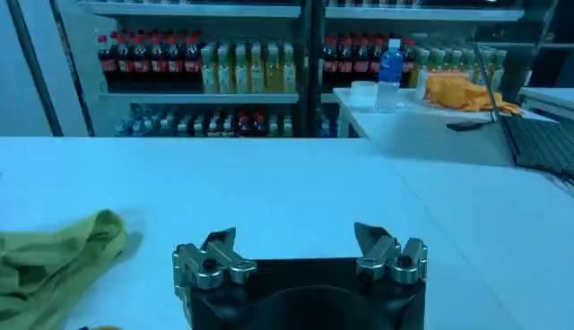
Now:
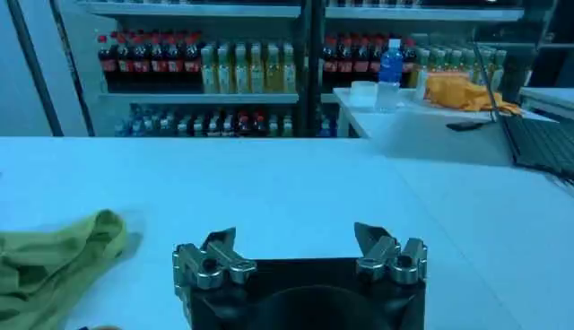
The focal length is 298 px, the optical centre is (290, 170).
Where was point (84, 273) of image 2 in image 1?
on the gripper
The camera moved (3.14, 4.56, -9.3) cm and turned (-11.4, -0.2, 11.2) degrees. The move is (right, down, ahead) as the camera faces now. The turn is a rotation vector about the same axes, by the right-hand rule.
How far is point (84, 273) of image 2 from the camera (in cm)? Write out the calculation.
Match in image 1: it moves with the camera, so can't triangulate
Estimated depth: about 29.9 cm
